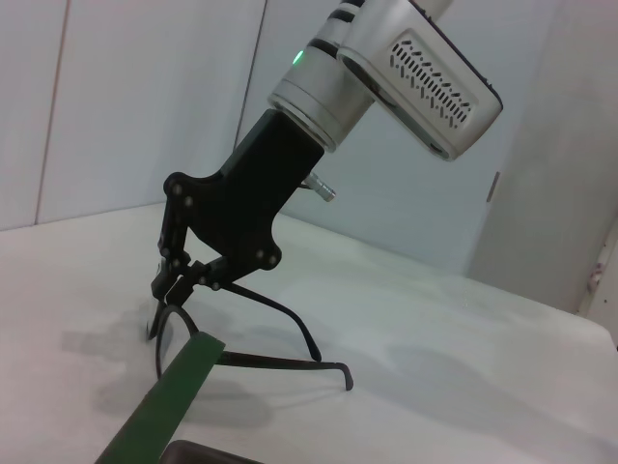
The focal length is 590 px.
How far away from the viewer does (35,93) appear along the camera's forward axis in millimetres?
529

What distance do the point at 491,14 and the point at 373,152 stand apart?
0.23 metres

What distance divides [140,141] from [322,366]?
415mm

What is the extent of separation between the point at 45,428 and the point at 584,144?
1.84 m

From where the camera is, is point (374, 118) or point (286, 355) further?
point (374, 118)

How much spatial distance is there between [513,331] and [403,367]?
0.23m

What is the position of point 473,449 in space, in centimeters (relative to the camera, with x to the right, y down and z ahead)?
(11.7, 14.7, 40.7)

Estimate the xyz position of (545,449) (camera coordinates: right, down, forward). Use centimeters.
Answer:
(17.6, 15.6, 43.2)

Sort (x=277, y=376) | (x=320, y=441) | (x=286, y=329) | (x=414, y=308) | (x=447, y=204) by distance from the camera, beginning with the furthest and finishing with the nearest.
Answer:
(x=447, y=204)
(x=414, y=308)
(x=286, y=329)
(x=277, y=376)
(x=320, y=441)

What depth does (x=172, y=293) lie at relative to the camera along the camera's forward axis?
15.62 inches

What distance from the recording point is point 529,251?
1.89 meters

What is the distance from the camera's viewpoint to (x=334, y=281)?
2.201ft

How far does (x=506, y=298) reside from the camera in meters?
0.79

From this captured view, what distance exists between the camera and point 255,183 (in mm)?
351

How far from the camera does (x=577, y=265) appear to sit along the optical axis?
1.92 metres

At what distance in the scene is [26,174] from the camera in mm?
553

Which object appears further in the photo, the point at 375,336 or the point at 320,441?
the point at 375,336

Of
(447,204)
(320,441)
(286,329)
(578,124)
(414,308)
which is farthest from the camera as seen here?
(578,124)

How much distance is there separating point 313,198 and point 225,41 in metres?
0.26

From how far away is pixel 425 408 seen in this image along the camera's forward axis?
44.3 centimetres

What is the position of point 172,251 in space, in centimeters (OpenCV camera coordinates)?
(-8.4, 1.1, 38.1)

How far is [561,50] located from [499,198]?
464 millimetres

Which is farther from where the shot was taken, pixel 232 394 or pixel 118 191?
pixel 118 191
